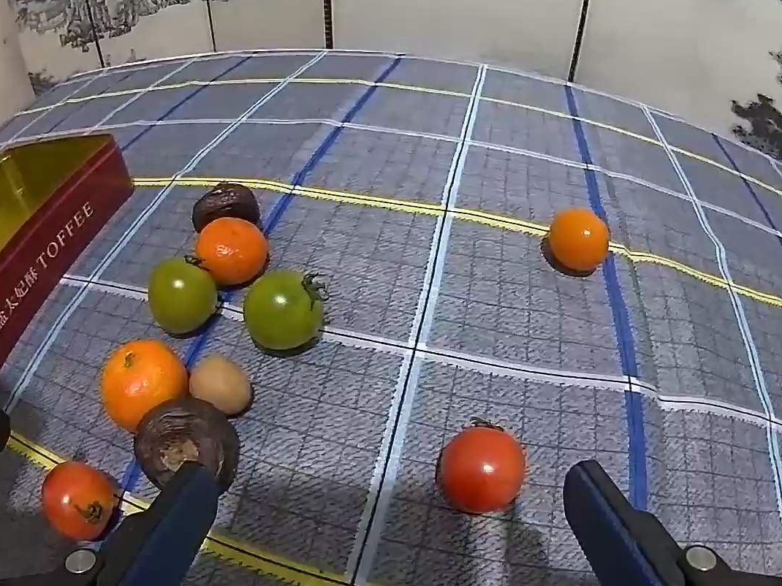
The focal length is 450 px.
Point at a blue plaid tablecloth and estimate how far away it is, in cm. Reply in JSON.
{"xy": [541, 354], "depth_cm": 20.6}
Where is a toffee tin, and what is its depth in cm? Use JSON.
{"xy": [29, 274], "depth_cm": 21.0}
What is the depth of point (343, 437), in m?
0.180
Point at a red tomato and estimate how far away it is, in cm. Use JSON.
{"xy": [482, 471], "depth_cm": 14.6}
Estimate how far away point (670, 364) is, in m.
0.202
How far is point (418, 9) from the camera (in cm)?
69.3
